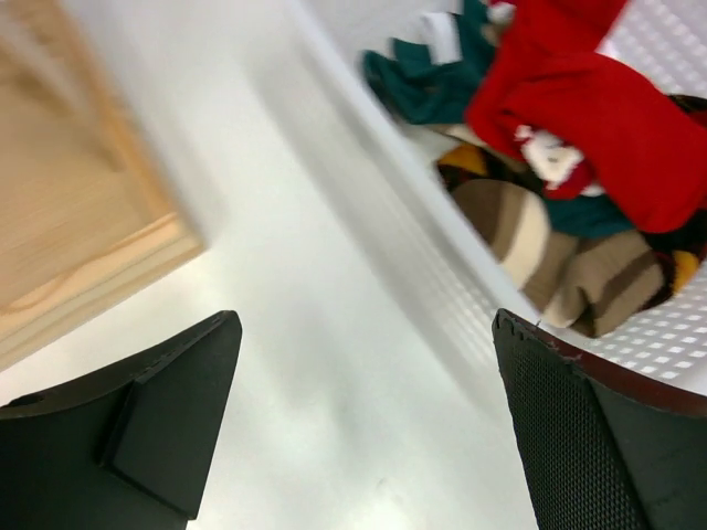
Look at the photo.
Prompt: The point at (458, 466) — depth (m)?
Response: 0.302

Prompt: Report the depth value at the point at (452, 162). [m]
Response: 0.314

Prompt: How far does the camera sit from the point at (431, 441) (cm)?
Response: 30.6

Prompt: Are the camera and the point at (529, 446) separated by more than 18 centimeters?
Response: no

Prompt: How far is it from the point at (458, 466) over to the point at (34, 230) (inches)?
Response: 14.4

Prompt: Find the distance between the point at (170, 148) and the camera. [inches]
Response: 14.0

